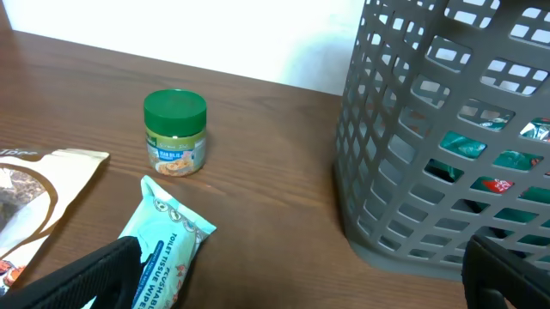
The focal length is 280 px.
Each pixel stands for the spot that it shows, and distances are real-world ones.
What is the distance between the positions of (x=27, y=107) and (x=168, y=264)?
13.79 inches

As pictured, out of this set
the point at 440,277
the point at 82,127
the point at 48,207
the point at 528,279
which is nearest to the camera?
the point at 528,279

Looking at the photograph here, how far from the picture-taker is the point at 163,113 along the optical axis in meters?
0.283

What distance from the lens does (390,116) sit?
0.653ft

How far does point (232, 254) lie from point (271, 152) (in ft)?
0.576

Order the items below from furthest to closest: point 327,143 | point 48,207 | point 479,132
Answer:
point 327,143
point 48,207
point 479,132

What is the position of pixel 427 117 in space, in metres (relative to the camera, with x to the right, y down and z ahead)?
(0.093, -0.023, 0.171)

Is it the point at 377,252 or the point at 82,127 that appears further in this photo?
the point at 82,127

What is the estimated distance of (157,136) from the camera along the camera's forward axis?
29.3 centimetres

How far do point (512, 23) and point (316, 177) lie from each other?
0.277 m

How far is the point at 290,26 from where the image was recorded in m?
0.537

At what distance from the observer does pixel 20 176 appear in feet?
0.821

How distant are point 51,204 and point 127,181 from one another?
73 millimetres

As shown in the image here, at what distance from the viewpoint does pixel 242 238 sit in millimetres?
285

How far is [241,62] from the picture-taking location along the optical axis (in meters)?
0.587

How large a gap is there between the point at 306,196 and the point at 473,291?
27.0cm

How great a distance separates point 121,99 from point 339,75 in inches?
16.50

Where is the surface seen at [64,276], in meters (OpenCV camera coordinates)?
(-0.049, 0.028, 0.063)

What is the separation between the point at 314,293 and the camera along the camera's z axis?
0.832 ft

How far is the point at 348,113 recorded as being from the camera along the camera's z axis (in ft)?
1.076

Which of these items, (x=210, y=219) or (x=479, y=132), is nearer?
(x=479, y=132)

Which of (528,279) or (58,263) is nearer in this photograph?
(528,279)

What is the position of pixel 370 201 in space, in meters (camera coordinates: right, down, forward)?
(0.083, 0.041, 0.245)
